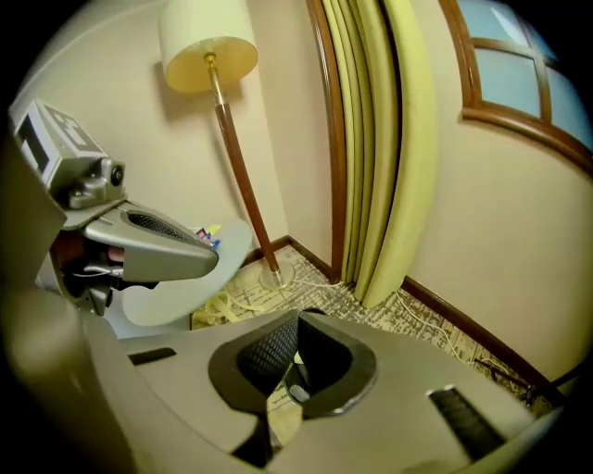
How far is the surface at x=255, y=247 located from the surface at x=368, y=271 in millimeters? Roughly is fine.
872 mm
Can you measure the surface at x=308, y=287 to the surface at x=335, y=273 in millimeters? Roughly is fine.
207 mm
Answer this for the image: the surface at x=421, y=175 closer to the camera than the surface at x=368, y=271? (yes/no)
Yes
